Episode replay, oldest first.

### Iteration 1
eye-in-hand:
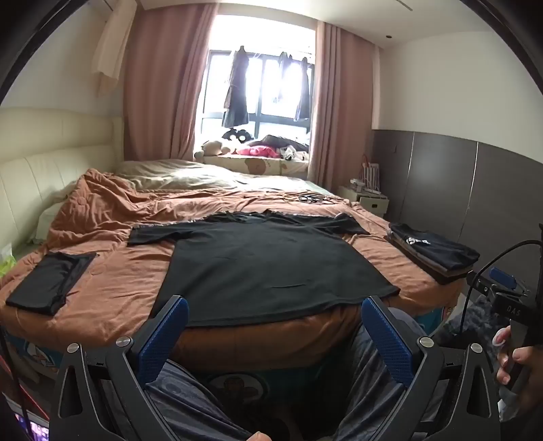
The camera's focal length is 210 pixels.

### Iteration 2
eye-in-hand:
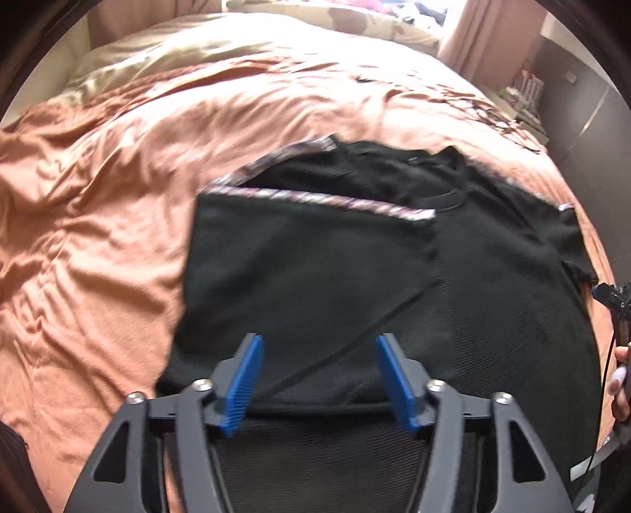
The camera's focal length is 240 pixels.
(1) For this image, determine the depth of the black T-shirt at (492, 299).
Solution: 19.4 centimeters
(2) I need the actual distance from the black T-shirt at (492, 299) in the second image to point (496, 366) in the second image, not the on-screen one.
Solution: 6.6 centimeters
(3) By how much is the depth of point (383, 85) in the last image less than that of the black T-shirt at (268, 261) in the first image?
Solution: 20.2 centimeters
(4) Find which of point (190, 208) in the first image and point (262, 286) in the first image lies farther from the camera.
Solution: point (190, 208) in the first image
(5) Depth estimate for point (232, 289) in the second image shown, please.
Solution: 17.3 centimeters
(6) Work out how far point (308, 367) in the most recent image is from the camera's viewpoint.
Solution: 15.4 centimeters
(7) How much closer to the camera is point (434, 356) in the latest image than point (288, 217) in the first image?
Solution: 72.6 centimeters
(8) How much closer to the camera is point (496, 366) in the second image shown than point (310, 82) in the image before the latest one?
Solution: 176.0 centimeters
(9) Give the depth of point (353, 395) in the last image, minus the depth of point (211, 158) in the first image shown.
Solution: -159.3 centimeters
